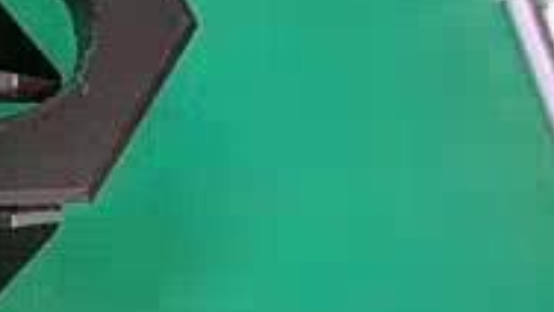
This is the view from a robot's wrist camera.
Find the real distance, not the image one, between the spot at pixel column 443, row 107 and the spot at pixel column 334, row 125. Roughly is fine. Answer in a sentence.
That's roughly 11 cm.
How far off is the spot at pixel column 334, row 125 from whoever took this picture? Roughly is fine. Tell me briefly.
Looks like 36 cm.
What's farther from the viewpoint: the spot at pixel column 113, row 207 or the spot at pixel column 505, row 139? Tell me briefly.
Farther: the spot at pixel column 505, row 139
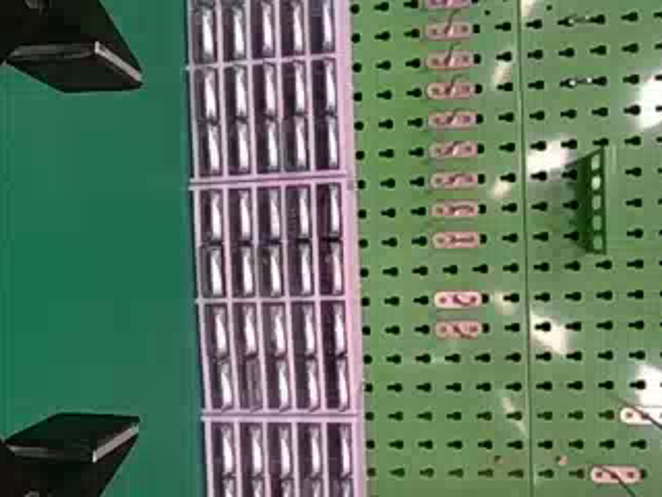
Find the real distance, not the image one, between the spot at pixel column 141, row 112 and the spot at pixel column 73, row 326. Roughly is fine. Answer in a sentence.
That's roughly 27 cm.
How far off is the spot at pixel column 367, row 226 from whoever took this picture? Roughly is fine. Tell me briefly.
Looks like 76 cm.
What's farther from the viewpoint: the spot at pixel column 644, row 139 or the spot at pixel column 81, row 295? Tell me briefly.
Farther: the spot at pixel column 644, row 139
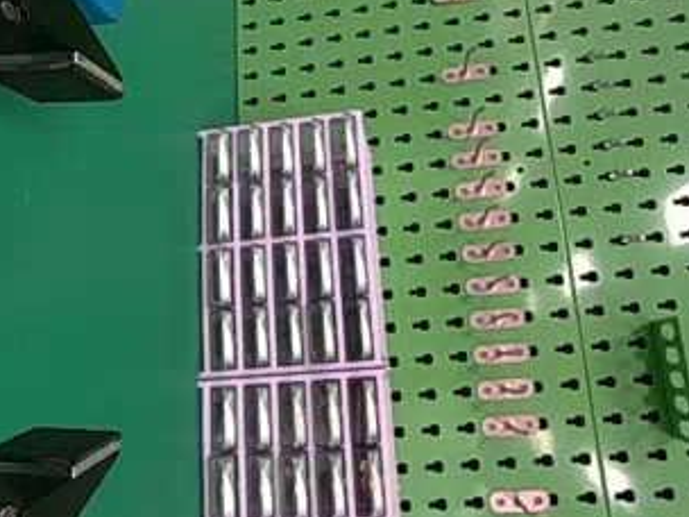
Find the real distance, not the image one, between the spot at pixel column 449, row 225 and the spot at pixel column 139, row 243. Roughly is fine. Answer in a sentence.
That's roughly 46 cm.
How far off is the spot at pixel column 359, row 241 from whoever took this picture? Roughly is fine. Tell me briefly.
Looks like 60 cm.
What's farther from the viewpoint: the spot at pixel column 28, row 302 or the spot at pixel column 397, row 37? Tell me briefly.
Farther: the spot at pixel column 397, row 37
